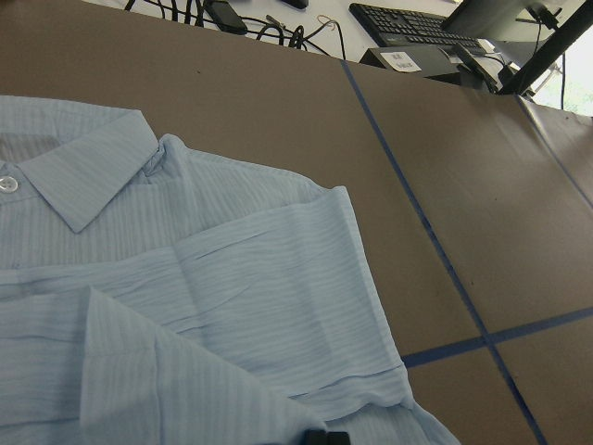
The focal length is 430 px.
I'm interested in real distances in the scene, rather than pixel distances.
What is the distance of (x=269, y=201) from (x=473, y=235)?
0.24m

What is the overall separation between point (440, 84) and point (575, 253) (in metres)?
0.31

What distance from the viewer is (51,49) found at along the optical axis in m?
0.37

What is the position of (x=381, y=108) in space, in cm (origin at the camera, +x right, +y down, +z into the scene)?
(10.7, -14.9, 54.7)

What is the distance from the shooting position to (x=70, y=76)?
14.08 inches

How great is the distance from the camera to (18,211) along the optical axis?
0.27 metres

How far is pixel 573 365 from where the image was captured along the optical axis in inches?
16.32

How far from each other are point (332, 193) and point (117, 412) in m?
0.25

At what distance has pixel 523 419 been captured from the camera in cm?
35.0

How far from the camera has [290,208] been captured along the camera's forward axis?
0.38m

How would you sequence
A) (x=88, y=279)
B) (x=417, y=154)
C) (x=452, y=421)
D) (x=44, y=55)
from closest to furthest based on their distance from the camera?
(x=88, y=279) → (x=452, y=421) → (x=44, y=55) → (x=417, y=154)

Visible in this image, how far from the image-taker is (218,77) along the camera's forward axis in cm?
44.0

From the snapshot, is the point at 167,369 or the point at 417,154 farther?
the point at 417,154

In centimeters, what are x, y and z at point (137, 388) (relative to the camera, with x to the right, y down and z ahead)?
(-8.5, 8.7, 23.0)

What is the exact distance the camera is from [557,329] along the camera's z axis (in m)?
0.44

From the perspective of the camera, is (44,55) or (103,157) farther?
(44,55)

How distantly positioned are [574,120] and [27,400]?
968 mm

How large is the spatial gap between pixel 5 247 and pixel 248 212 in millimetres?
167

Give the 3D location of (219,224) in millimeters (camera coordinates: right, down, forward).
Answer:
(-60, 0, 334)

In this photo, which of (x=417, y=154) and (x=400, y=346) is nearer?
(x=400, y=346)

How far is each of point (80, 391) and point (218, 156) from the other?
0.21 metres

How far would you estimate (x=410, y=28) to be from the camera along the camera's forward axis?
3.231 feet

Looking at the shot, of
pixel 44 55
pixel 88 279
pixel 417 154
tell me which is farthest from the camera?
pixel 417 154
